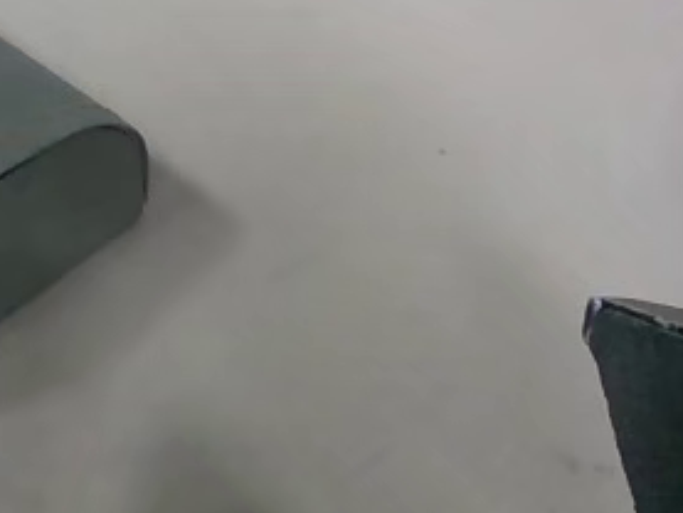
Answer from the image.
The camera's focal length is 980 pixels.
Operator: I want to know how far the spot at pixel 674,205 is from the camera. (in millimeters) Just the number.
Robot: 174
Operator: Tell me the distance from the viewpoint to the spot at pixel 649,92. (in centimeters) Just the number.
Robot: 19.2
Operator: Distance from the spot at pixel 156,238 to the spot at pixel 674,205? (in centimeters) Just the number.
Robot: 8.7
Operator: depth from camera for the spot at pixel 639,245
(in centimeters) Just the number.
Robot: 16.9
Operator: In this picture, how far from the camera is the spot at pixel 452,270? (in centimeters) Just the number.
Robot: 16.3
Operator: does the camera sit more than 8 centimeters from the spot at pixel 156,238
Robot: Yes.
